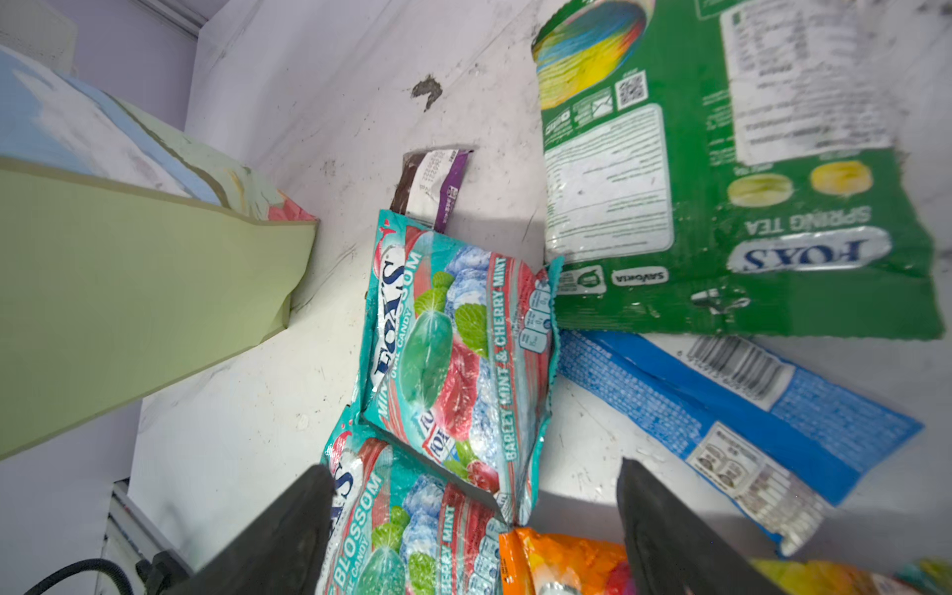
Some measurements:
Along the image's horizontal, which way should someone push the teal packet near x=461, y=341 to move it toward the green packet near x=732, y=217, right or left?
=> right
Suppose the image were accidentally flipped top-to-bottom. On which side of centre would the green packet near x=732, y=217 then be, right or left?
=> right
After a left-right flip of the image, is the blue packet near x=775, y=432 to the left or right of the teal packet near x=461, y=341?
=> left
Swiping the blue packet near x=775, y=432 toward the gripper: right or left, from the camera's view?
=> left
